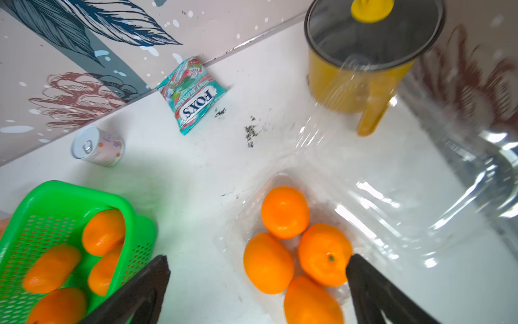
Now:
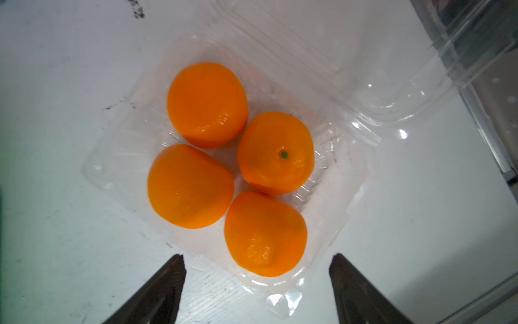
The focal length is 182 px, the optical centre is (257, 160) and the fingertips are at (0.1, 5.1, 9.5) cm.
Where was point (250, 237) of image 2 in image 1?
[302, 313]
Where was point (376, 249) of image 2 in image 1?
out of view
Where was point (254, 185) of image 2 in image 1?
[308, 274]
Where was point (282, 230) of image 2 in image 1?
[325, 315]
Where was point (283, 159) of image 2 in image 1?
[330, 261]
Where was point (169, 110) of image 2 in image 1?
[262, 212]
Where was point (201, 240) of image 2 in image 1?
[270, 304]
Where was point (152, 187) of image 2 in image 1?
[247, 259]
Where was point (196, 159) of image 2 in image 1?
[274, 247]
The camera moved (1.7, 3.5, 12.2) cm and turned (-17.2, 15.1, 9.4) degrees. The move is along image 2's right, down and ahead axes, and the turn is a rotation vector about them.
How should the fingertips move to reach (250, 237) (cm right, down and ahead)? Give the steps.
In image 1: (302, 313)
Lens distortion: small
With the camera's turn undone = (302, 313) rotated by (17.2, -15.1, -9.4) degrees = (265, 229)
Parallax in x = 265 - 250 = 15 px
Pixels from centre = 265 - 257 = 8 px
Depth = (focal length * move right - pixels from centre * move ahead) / parallax = (182 * 1.7 - 8 * 12.2) / 15 = (309.4 - 97.6) / 15 = 211.8 / 15 = 14.1 cm
Right of the camera ~ -0.6 cm
Down from the camera ~ 5.6 cm
Offset = (right, down, depth) - fingertips = (-0.6, 5.6, 14.1) - (0.1, 5.1, 9.5) = (-0.7, 0.5, 4.6) cm
Between the fingers? no
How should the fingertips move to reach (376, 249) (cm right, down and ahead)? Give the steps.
In image 1: out of view, so can't triangulate
Depth by eye ~ 21.1 cm
Right of the camera ~ 13.9 cm
Down from the camera ~ 9.7 cm
Offset = (right, down, depth) - fingertips = (13.9, 9.7, 21.1) - (0.1, 5.1, 9.5) = (13.8, 4.6, 11.6) cm
Between the fingers? no
